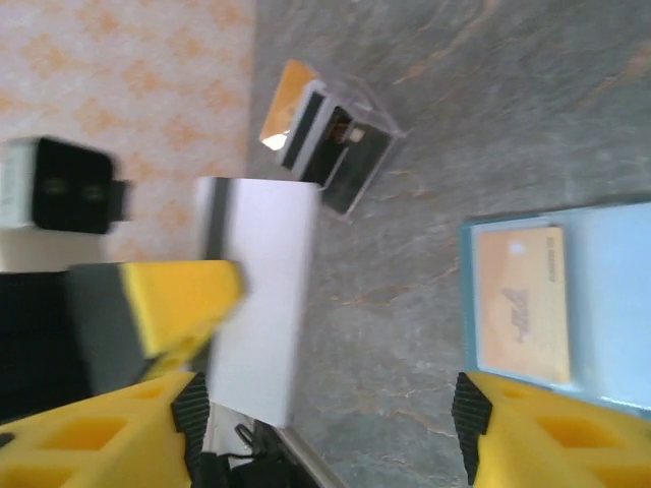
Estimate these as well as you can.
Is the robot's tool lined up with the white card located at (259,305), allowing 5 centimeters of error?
Yes.
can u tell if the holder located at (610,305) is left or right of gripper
right
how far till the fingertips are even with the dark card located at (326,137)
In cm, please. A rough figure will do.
29
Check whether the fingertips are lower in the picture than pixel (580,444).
No.
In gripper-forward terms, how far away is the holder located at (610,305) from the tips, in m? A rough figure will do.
0.09
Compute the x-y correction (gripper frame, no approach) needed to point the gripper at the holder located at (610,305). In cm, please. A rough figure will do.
right by 14, down by 4
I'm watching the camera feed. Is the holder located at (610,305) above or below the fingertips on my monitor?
Above.
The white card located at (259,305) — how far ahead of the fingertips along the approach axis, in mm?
51
